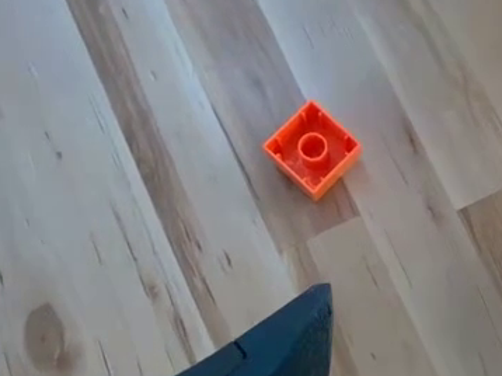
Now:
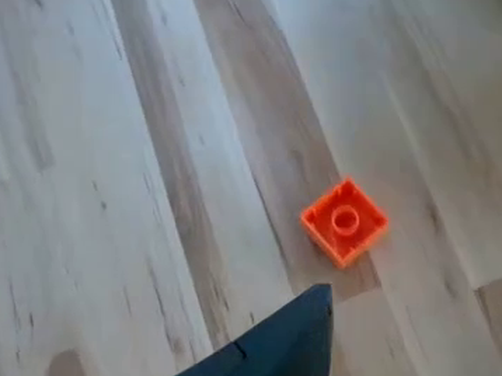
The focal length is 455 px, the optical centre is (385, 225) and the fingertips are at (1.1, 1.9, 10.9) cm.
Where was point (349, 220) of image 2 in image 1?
[317, 147]
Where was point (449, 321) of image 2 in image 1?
[433, 246]
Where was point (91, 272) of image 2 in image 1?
[55, 225]
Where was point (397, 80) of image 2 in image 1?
out of view
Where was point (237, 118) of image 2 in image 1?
[189, 48]
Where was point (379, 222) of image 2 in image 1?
[349, 146]
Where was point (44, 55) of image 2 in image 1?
out of view
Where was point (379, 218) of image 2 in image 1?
[349, 142]
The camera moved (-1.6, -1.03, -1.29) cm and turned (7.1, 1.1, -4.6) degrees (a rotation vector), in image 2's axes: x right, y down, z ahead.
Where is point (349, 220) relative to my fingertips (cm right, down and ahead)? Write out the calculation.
In image 1: (317, 147)
Lens distortion: small
Without the rotation = (317, 147) rotated by (-7.1, -1.1, 4.6) degrees = (313, 198)
Disparity in x = 313 − 349 = -36 px
Pixels from centre = 313 − 385 = -72 px
Depth = (focal length × move right − pixels from centre × move ahead) ÷ disparity = (455 × (-1.6) − (-72) × (-1.29)) ÷ (-36) = (-728 − 92.88) ÷ (-36) = -820.88 ÷ (-36) = 22.8 cm
Right of the camera = (x − centre x) × depth ÷ focal length = (349 − 385) × 22.8 ÷ 455 = -1.8 cm
Down from the camera = (y − centre y) × depth ÷ focal length = (220 − 225) × 22.8 ÷ 455 = -0.3 cm
Offset = (right, down, depth) − fingertips = (-1.8, -0.3, 22.8) − (1.1, 1.9, 10.9) = (-2.9, -2.2, 11.9) cm
Between the fingers? no
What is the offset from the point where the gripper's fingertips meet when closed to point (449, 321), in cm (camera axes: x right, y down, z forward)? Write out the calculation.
In image 1: (433, 246)
Lens distortion: small
Without the rotation = (433, 246) rotated by (-7.1, -1.1, 4.6) degrees = (421, 306)
Disparity in x = 421 − 449 = -28 px
Pixels from centre = 421 − 385 = 36 px
Depth = (focal length × move right − pixels from centre × move ahead) ÷ disparity = (455 × (-1.6) − 36 × (-1.29)) ÷ (-28) = (-728 − (-46.44)) ÷ (-28) = -681.56 ÷ (-28) = 24.3 cm
Right of the camera = (x − centre x) × depth ÷ focal length = (449 − 385) × 24.3 ÷ 455 = 3.4 cm
Down from the camera = (y − centre y) × depth ÷ focal length = (321 − 225) × 24.3 ÷ 455 = 5.1 cm
Offset = (right, down, depth) − fingertips = (3.4, 5.1, 24.3) − (1.1, 1.9, 10.9) = (2.3, 3.2, 13.4) cm
Between the fingers? no
